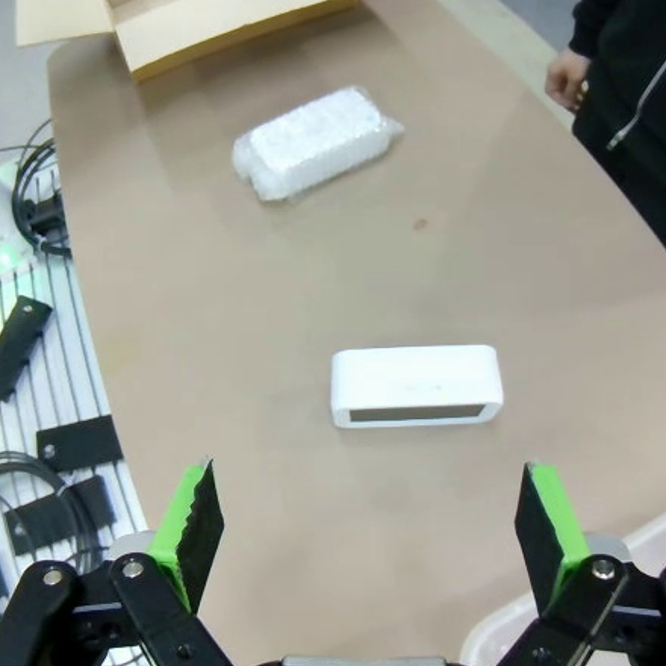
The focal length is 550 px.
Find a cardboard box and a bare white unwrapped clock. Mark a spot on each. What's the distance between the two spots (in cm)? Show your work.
Cardboard box: pixel (241, 12), depth ≈ 57.3 cm
Bare white unwrapped clock: pixel (415, 383), depth ≈ 41.4 cm
Gap in the image plane ≈ 44.6 cm
Depth gap = 57.3 - 41.4 = 15.9 cm
Total distance = sqrt(gap in the image plane^2 + depth gap^2) = sqrt(44.6^2 + 15.9^2) = 47.3 cm
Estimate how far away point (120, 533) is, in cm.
56.9
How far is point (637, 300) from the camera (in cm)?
51.5
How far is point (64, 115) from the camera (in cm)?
67.4
